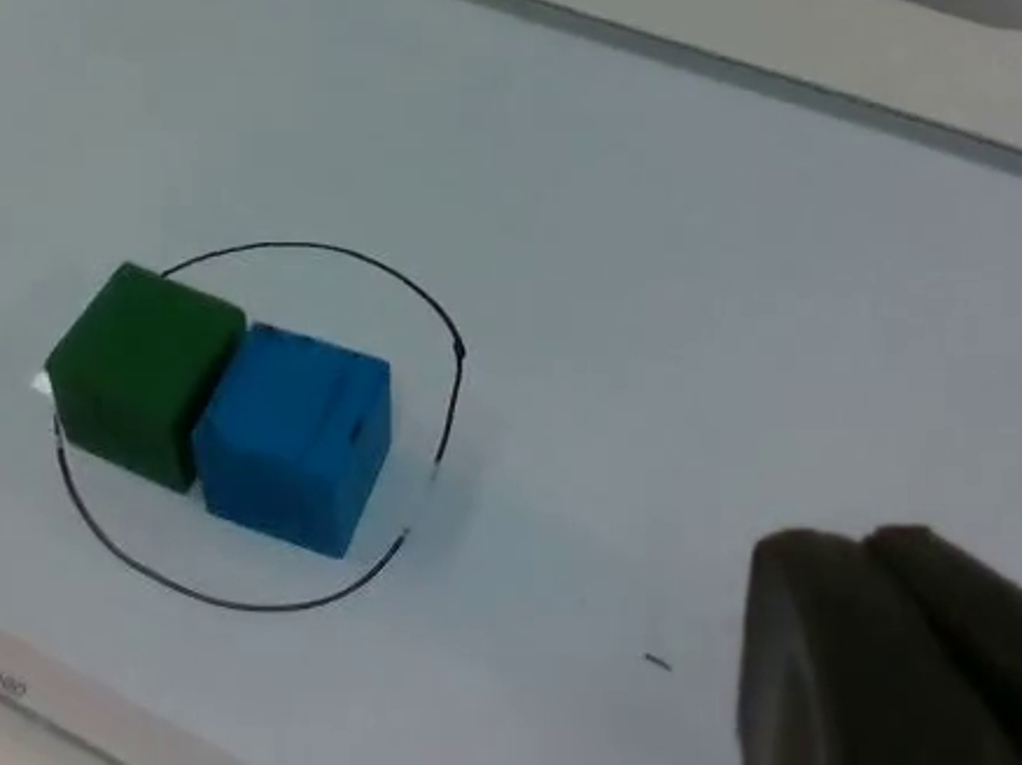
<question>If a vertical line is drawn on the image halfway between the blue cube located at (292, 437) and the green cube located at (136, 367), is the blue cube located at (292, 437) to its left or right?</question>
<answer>right</answer>
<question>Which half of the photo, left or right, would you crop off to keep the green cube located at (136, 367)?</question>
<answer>right</answer>
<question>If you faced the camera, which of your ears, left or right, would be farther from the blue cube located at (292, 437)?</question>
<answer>left</answer>
